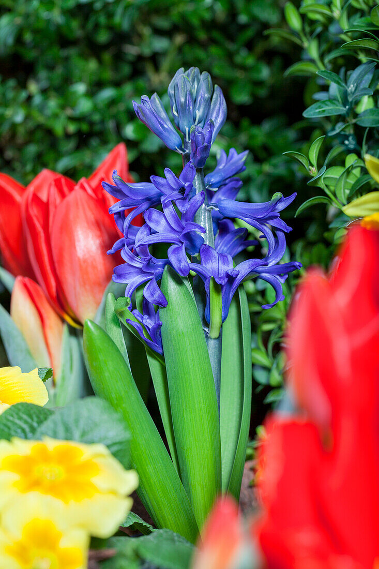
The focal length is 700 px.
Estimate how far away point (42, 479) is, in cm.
24.3
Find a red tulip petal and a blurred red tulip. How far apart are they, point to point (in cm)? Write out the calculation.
Red tulip petal: pixel (82, 251), depth: about 37.1 cm
Blurred red tulip: pixel (38, 323), depth: about 39.7 cm
Difference in the image plane: about 4.9 cm
Depth difference = 39.7 - 37.1 = 2.6 cm
Straight-line distance = sqrt(difference in the image plane^2 + depth difference^2) = sqrt(4.9^2 + 2.6^2) = 5.5 cm
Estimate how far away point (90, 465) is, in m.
0.242
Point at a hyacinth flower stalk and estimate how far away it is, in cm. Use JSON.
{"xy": [186, 310], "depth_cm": 31.3}
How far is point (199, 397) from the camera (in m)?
0.315
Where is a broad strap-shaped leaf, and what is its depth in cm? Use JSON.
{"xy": [191, 394], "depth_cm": 31.4}
